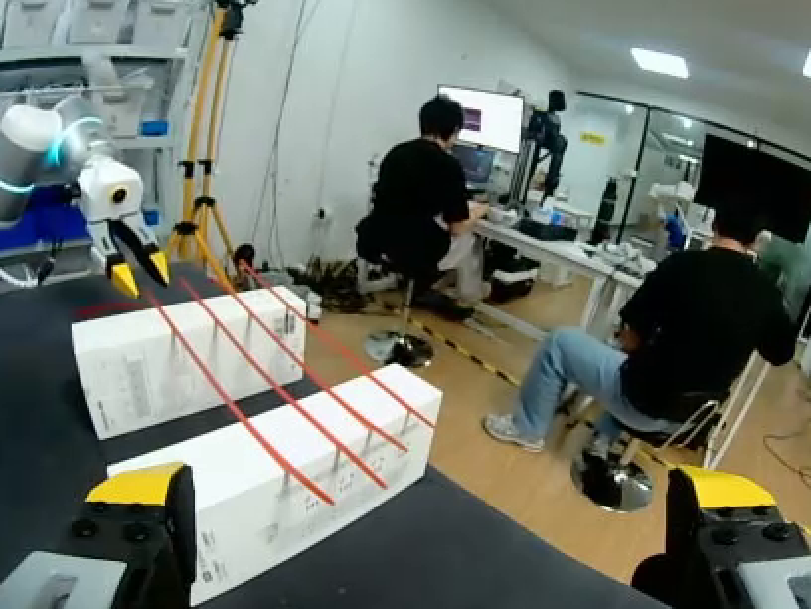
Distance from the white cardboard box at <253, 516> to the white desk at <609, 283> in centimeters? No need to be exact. Approx. 170 centimeters
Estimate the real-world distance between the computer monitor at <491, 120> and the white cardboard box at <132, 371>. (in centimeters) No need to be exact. Approx. 240 centimeters
